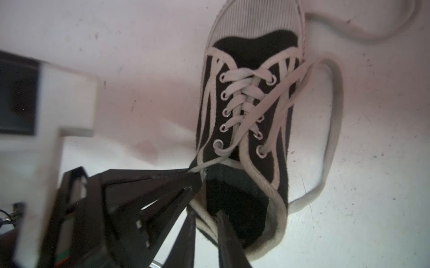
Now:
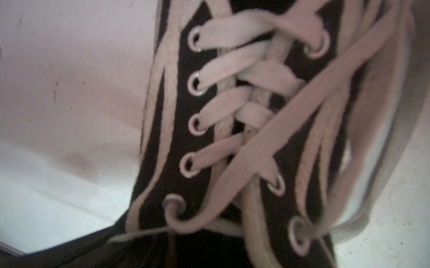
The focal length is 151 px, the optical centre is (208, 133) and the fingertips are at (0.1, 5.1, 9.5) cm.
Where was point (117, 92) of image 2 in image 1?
[171, 106]
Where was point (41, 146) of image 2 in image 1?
[119, 138]
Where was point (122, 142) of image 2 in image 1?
[170, 136]
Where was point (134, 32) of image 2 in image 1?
[184, 74]
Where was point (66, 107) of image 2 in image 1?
[138, 115]
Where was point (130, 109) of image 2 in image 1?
[177, 116]
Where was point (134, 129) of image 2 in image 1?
[178, 128]
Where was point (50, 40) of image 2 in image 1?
[136, 78]
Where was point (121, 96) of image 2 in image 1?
[172, 108]
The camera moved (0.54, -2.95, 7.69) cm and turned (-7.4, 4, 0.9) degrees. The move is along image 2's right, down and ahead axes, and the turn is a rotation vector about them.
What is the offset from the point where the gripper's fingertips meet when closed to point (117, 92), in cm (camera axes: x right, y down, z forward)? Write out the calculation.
In image 1: (171, 106)
Lens distortion: small
Without the rotation = (171, 106) rotated by (7.4, -4, -0.9) degrees = (158, 85)
Shift in x = 158 - 117 = 41 px
Pixels from centre = 158 - 208 = -50 px
Depth = (focal length * move right - pixels from centre * move ahead) / shift = (151 * 0.54 - (-50) * 7.69) / 41 = (81.54 - (-384.5)) / 41 = 466.04 / 41 = 11.4 cm
Right of the camera ~ -6.9 cm
Down from the camera ~ -2.9 cm
Offset = (right, down, depth) - fingertips = (-6.9, -2.9, 11.4) - (0.1, 5.1, 9.5) = (-7.0, -8.0, 1.9) cm
Is that point where the fingertips would close? no
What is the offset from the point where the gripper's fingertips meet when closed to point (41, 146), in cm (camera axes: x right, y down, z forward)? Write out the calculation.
In image 1: (119, 138)
Lens distortion: small
Without the rotation = (119, 138) rotated by (7.4, -4, -0.9) degrees = (104, 120)
Shift in x = 104 - 41 = 63 px
Pixels from centre = 104 - 208 = -104 px
Depth = (focal length * move right - pixels from centre * move ahead) / shift = (151 * 0.54 - (-104) * 7.69) / 63 = (81.54 - (-799.76)) / 63 = 881.3 / 63 = 14.0 cm
Right of the camera = (x - centre x) * depth / focal length = (41 - 208) * 14.0 / 151 = -15.5 cm
Down from the camera = (y - centre y) * depth / focal length = (146 - 133) * 14.0 / 151 = 1.2 cm
Offset = (right, down, depth) - fingertips = (-15.5, 1.2, 14.0) - (0.1, 5.1, 9.5) = (-15.6, -3.9, 4.5) cm
Is that point where the fingertips would close? no
